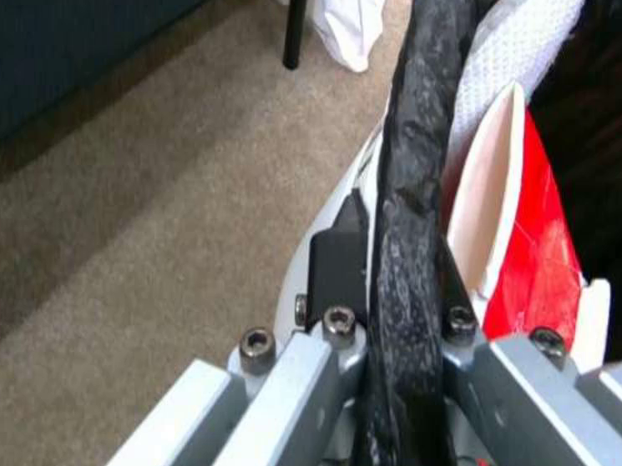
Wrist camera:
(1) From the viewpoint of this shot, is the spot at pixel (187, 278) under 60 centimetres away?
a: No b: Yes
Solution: b
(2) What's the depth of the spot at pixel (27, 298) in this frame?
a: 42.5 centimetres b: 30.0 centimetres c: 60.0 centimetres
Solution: a
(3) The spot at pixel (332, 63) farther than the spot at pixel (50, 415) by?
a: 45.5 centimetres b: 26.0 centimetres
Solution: b
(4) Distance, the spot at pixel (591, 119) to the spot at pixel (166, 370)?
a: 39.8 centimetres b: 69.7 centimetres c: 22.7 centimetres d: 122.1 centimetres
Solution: a
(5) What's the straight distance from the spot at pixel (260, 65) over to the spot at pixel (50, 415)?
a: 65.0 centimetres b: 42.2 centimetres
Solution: b
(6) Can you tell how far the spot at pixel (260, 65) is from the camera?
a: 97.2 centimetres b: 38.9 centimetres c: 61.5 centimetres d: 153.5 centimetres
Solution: c
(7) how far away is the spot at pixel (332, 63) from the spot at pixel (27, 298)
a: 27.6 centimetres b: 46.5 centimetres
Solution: b
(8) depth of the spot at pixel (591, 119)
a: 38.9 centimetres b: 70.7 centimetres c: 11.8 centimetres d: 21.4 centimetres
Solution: d
